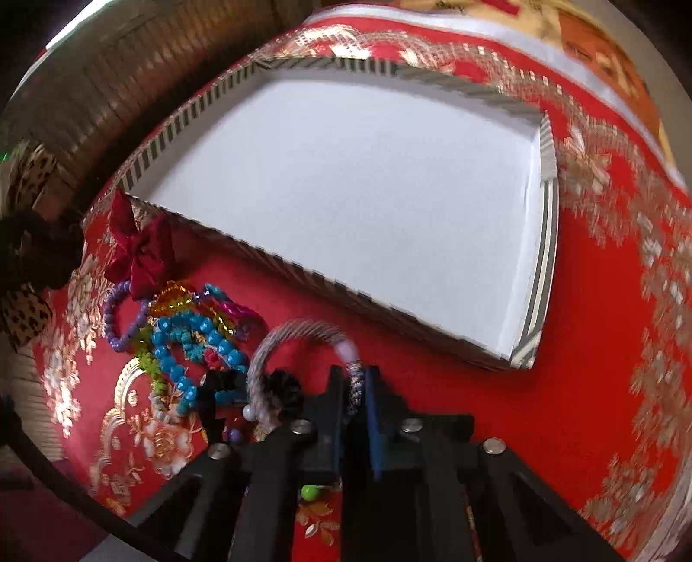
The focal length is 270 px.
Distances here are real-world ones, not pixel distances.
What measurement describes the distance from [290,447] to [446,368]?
8.7 centimetres

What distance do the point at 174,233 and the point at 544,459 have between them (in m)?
0.295

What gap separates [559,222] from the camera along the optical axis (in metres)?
0.143

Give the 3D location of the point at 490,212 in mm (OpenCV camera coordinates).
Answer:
(92, -61, 147)

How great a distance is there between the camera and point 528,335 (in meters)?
0.097

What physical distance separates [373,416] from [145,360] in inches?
6.02

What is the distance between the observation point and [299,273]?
11.7 cm

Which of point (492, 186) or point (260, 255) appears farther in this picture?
point (492, 186)

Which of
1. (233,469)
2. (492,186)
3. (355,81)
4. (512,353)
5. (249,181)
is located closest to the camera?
(233,469)

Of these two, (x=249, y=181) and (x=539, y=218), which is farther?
(x=249, y=181)

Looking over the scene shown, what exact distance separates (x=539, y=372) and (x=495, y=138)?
0.186 m

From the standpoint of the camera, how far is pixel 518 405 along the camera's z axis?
0.114m

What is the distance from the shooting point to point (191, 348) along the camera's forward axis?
0.439 ft

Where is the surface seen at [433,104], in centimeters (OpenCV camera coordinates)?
(7.9, -18.7, 18.6)

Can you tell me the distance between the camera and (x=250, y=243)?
113 millimetres

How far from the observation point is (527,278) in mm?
126

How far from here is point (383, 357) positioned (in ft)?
0.427
